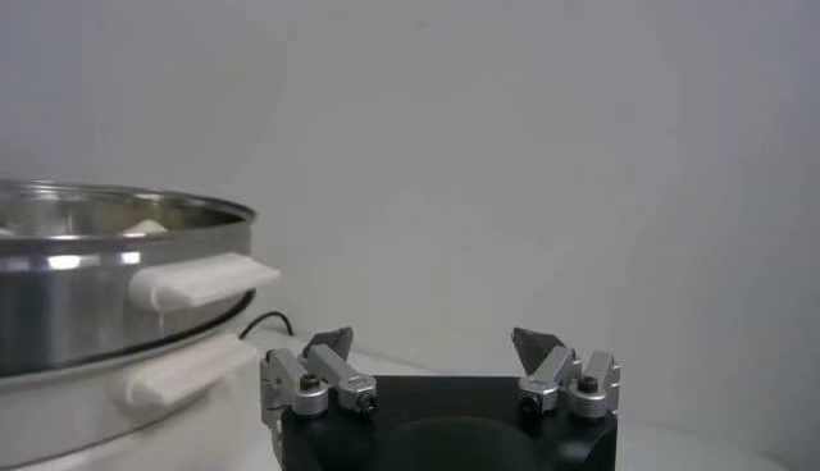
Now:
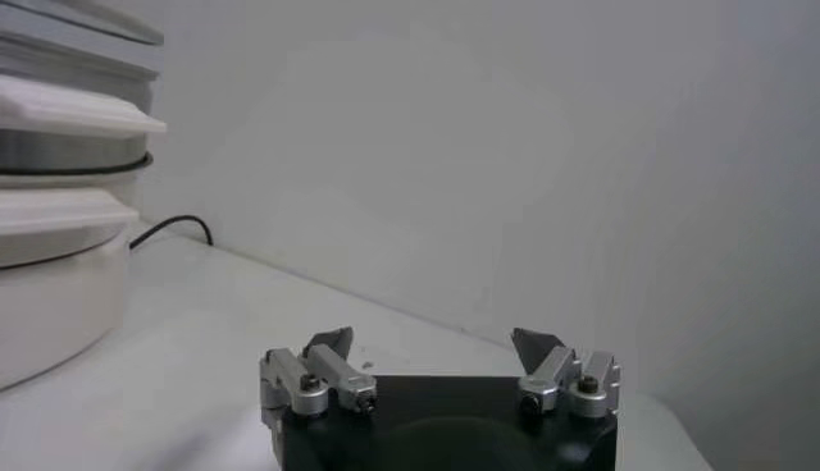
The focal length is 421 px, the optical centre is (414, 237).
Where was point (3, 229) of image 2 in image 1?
[177, 397]
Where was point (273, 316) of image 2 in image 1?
hidden
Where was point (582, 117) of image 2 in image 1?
[633, 182]
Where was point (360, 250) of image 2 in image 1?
[432, 328]
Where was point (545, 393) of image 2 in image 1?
on the gripper
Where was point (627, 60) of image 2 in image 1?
[670, 125]
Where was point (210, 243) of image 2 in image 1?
[291, 334]
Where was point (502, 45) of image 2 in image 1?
[545, 126]
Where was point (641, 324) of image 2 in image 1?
[729, 378]
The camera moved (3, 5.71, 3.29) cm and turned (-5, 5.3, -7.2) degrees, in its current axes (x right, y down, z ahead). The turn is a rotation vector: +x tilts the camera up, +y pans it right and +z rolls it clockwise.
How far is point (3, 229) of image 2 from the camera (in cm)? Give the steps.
In image 1: (177, 397)
Lens distortion: small
With the camera's turn undone = (177, 397) rotated by (5, -5.3, 7.2) degrees = (113, 330)
Shift in x = 113 - 3 = 110 px
Pixels from centre = 113 - 414 = -301 px
Depth = (focal length * move right - pixels from centre * move ahead) / shift = (421 * 3 - (-301) * 3.29) / 110 = (1263 - (-990.29)) / 110 = 2253.29 / 110 = 20.5 cm
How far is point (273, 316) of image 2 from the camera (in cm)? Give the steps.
In image 1: hidden, so can't triangulate
Estimated depth: about 45.6 cm
